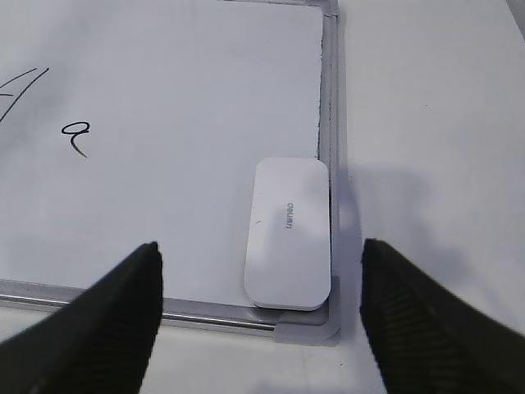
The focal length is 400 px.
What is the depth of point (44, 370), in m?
0.06
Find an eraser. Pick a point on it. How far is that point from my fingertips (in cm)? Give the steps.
Where the fingertips would meet: pixel (260, 266), depth ~ 12.1 cm
Eraser: pixel (289, 234), depth ~ 30.3 cm
Ahead = object depth - fingertip depth = 30.3 - 12.1 = 18.2 cm
Right of the fingertips ~ 2.0 cm
Down from the fingertips ~ 1.4 cm
Total distance = sqrt(ahead**2 + right**2 + down**2) = sqrt(18.2**2 + 2.0**2 + 1.4**2) = 18.4 cm
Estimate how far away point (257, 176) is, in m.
0.34
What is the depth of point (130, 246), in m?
0.33
